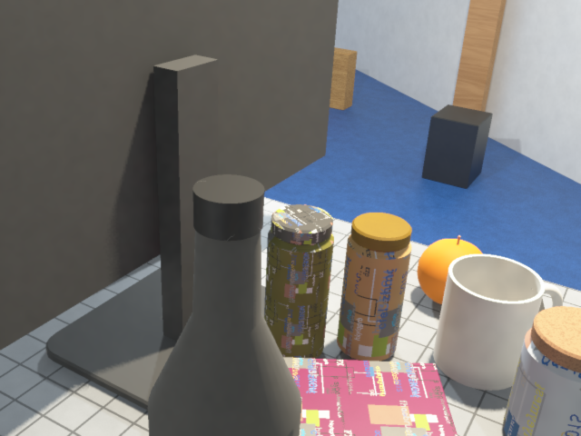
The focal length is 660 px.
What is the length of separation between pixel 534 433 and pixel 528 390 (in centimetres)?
3.7

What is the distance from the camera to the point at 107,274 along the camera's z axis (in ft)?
1.850

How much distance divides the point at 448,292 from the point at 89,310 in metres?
0.375

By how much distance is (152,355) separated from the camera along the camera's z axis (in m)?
0.630

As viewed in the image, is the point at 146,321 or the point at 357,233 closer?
the point at 357,233

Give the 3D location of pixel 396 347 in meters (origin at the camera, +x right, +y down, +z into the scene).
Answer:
(0.106, 0.130, 0.665)

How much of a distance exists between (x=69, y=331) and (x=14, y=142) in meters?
0.270

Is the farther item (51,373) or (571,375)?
(51,373)

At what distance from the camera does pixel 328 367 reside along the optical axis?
21.33 inches

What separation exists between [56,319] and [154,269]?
13.7 centimetres

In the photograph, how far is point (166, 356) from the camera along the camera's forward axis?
630 millimetres

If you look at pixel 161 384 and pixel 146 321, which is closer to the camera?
pixel 161 384

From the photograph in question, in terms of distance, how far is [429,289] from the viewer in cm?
73.2

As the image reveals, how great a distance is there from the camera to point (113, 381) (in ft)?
1.953

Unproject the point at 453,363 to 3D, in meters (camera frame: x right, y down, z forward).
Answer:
(0.156, 0.140, 0.633)

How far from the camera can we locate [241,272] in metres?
0.280

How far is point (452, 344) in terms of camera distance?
62.8 centimetres
